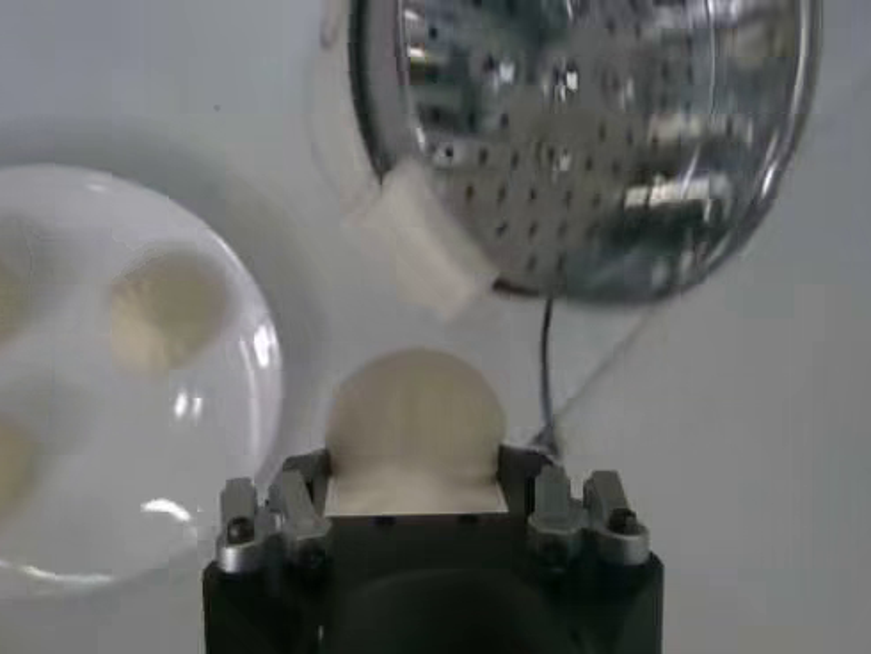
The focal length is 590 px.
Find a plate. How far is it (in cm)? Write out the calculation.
Pixel: (144, 439)
Endpoints: (55, 166), (55, 592)
Apparent size = 592 − 166 = 426 px
Real size ≈ 32.3 cm
Distance from the camera = focal length × real size ÷ apparent size = 590 × 32.3 ÷ 426 = 44.7 cm
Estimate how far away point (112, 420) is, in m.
0.454
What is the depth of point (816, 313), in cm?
74.1
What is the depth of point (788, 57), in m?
0.386
